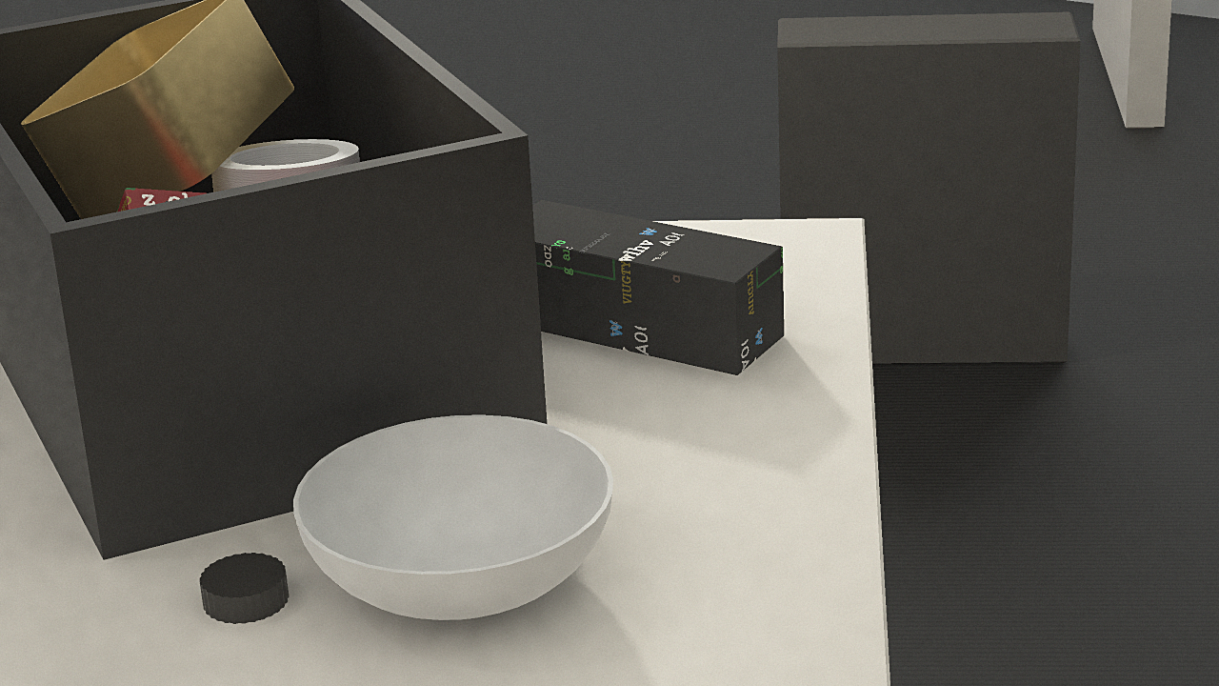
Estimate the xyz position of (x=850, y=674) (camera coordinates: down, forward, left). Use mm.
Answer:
(184, 1328, -134)

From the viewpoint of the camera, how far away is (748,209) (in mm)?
4005

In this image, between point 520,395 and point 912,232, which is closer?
point 520,395

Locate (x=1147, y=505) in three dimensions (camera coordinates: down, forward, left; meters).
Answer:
(0.209, 3.070, -0.691)

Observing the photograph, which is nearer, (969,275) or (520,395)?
(520,395)

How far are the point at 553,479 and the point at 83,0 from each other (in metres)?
4.003

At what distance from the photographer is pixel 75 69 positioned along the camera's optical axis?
175.3cm

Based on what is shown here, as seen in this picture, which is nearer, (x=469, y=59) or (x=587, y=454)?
(x=587, y=454)

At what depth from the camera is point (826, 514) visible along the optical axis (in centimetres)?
148.7

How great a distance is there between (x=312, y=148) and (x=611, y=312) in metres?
0.242

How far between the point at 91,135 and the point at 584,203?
2.467 metres

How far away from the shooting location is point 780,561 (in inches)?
56.65

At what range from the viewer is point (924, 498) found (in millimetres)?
3112

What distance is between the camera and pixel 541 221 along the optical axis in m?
1.744

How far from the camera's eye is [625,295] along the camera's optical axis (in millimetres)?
1686

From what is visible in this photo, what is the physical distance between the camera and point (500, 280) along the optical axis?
4.987ft

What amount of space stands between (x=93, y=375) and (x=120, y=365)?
0.055 feet
